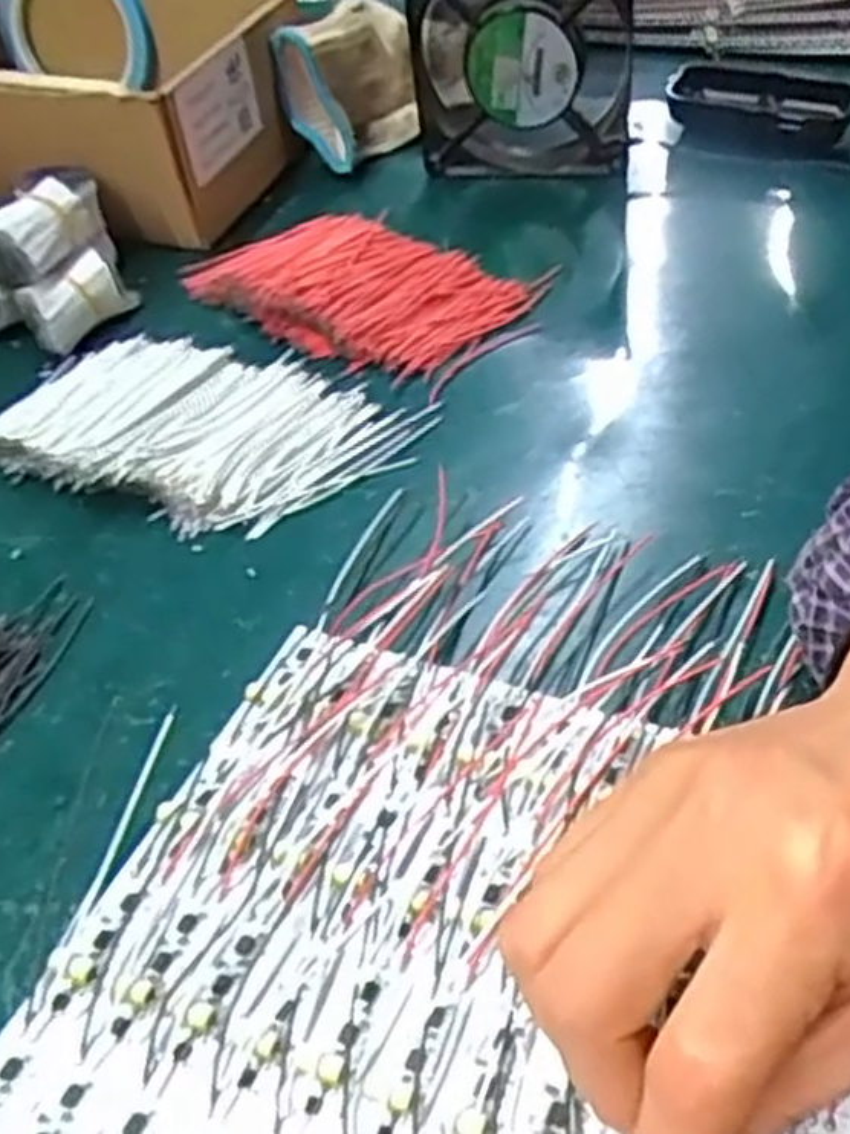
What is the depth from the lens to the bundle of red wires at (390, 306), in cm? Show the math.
Opposite edges: (182, 280), (553, 273)
True size parallel to the image plane ≈ 17.9 cm
Size in pixels = √((553 - 182)² + (280 - 273)²) = 371 px
Focal length ≈ 1070 px
Depth = focal length × true size / size in pixels = 1070 × 17.9 / 371 = 51.6 cm
